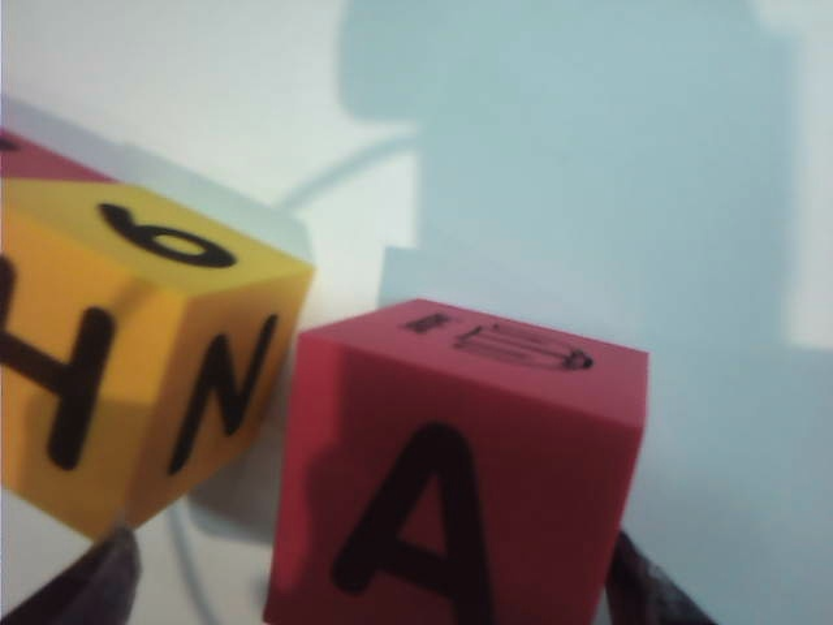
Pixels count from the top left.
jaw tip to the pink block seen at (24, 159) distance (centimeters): 11.1
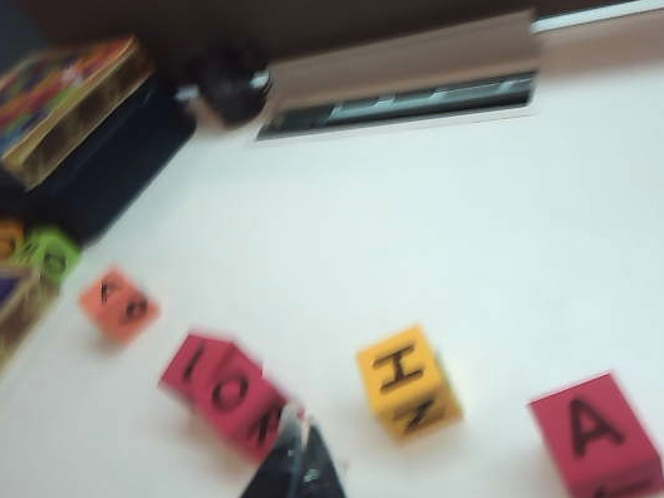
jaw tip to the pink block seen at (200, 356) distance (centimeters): 38.4
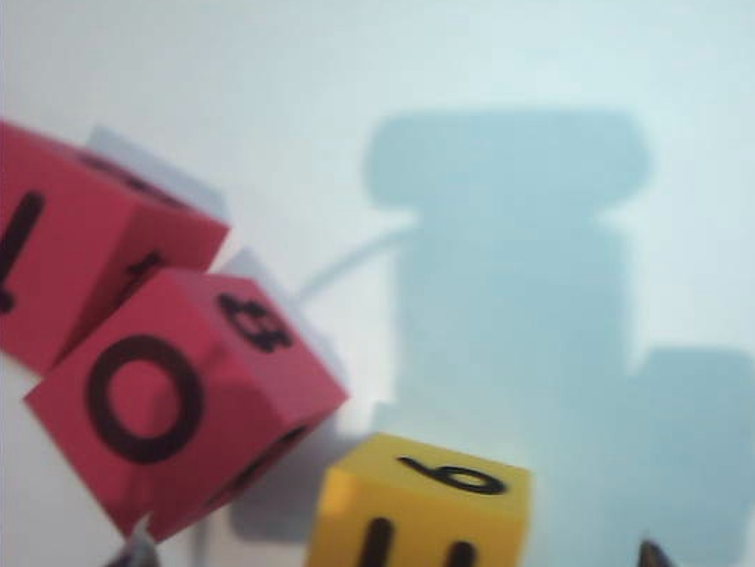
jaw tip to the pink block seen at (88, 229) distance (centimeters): 11.6
